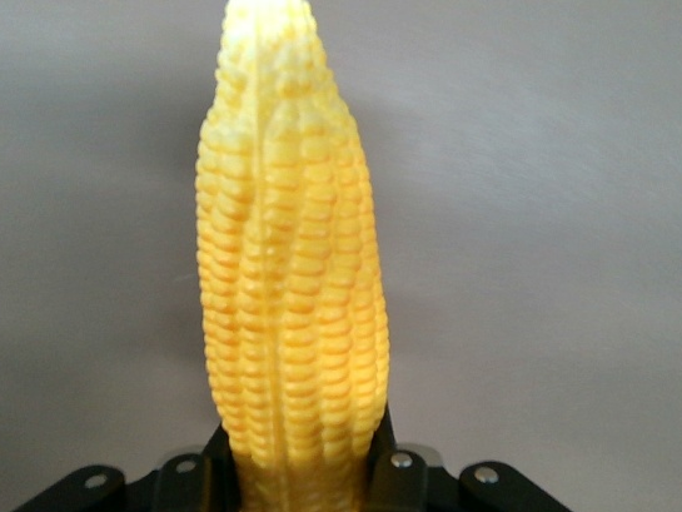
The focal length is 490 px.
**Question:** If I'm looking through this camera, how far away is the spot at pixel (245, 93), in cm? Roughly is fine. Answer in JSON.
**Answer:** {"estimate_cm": 10}

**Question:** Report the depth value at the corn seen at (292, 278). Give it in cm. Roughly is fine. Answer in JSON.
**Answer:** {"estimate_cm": 11}

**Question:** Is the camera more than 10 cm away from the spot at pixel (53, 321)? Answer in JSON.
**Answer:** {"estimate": true}

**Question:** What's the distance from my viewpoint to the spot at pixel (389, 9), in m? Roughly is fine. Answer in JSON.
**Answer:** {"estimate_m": 0.20}

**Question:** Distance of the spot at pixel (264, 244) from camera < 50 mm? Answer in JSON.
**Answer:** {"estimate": false}

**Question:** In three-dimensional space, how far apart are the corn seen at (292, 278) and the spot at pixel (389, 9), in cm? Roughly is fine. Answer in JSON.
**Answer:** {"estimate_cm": 14}

